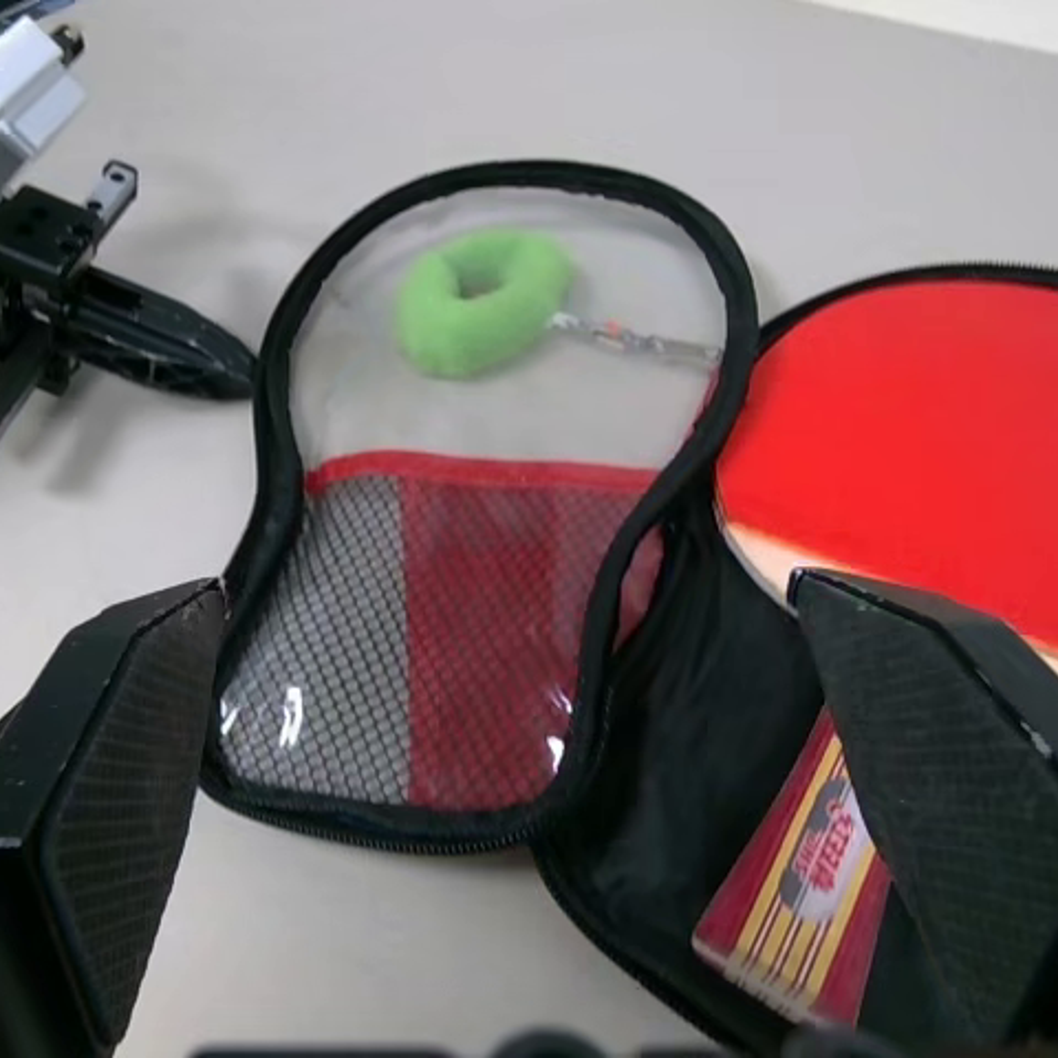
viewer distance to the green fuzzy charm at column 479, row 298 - 0.34 m.
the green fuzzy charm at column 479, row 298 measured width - 0.08 m.
